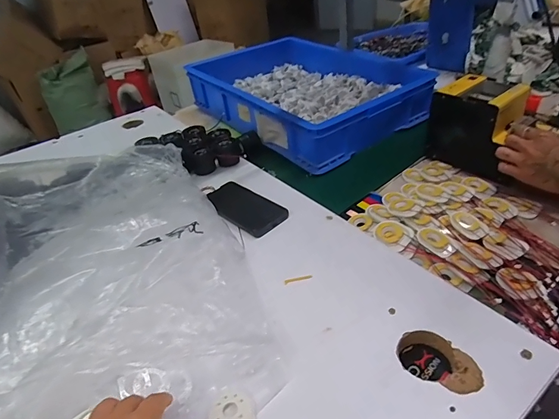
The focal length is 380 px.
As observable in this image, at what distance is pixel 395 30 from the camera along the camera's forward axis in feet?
5.04

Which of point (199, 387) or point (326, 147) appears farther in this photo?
point (326, 147)

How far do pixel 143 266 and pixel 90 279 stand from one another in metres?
0.06

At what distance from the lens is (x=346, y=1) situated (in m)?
1.07

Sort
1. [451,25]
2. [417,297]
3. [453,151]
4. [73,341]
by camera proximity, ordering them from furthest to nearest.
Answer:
1. [451,25]
2. [453,151]
3. [417,297]
4. [73,341]

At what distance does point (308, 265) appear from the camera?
0.55 meters

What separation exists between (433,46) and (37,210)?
3.726 feet

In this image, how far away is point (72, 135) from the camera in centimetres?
108.4

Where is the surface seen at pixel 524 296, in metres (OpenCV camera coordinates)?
(0.314, 0.111, 0.478)

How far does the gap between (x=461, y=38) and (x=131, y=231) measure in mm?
1023

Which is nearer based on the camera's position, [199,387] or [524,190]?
[199,387]

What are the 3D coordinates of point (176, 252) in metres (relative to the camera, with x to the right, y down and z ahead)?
(-0.132, 0.055, 0.489)

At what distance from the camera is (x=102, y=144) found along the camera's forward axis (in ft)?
3.37

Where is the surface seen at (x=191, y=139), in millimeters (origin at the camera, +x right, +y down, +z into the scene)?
(-198, -157, 854)

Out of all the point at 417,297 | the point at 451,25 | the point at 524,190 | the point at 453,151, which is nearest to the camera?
the point at 417,297

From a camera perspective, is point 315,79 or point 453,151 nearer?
point 453,151

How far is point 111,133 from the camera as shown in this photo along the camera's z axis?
3.533 feet

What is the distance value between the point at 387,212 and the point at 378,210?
16 millimetres

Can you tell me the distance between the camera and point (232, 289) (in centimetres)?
49.2

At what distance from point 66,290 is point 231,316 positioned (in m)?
0.19

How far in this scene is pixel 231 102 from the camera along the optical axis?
1.01m

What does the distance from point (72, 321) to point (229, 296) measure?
17.7 centimetres

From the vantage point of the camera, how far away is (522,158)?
596 mm
